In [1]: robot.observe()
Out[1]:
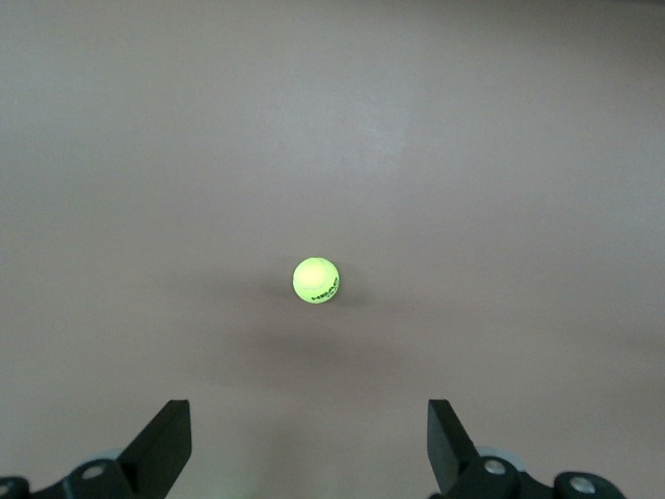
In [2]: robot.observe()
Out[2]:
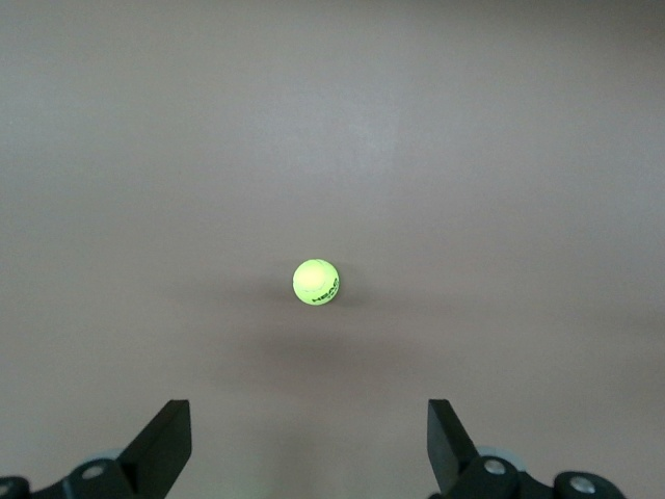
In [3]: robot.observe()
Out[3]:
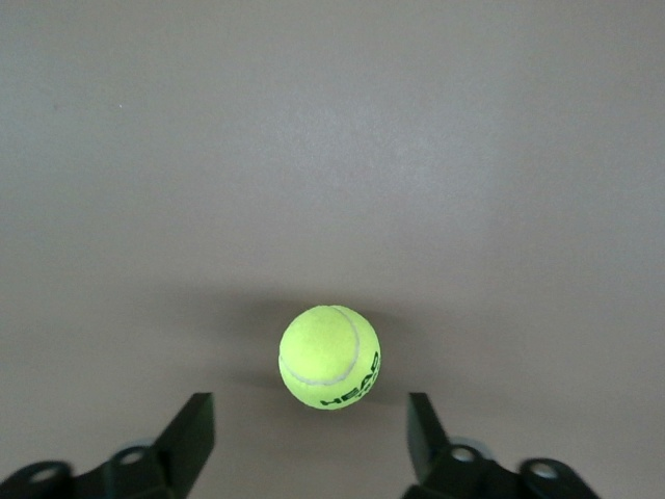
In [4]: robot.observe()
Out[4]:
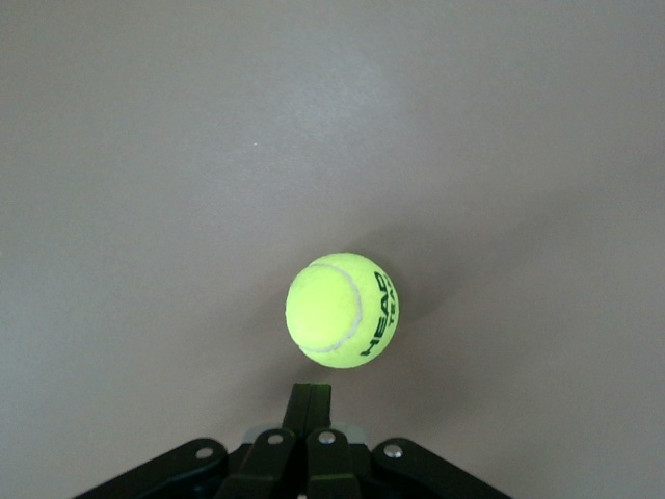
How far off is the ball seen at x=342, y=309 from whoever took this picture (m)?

Roughly 0.215 m.

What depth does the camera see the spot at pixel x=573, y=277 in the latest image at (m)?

The depth is 0.263 m.

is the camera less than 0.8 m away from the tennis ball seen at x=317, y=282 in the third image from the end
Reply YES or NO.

YES.

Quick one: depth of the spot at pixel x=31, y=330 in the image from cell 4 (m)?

Looks like 0.269 m.

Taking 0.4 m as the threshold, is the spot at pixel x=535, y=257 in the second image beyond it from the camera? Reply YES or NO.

YES.

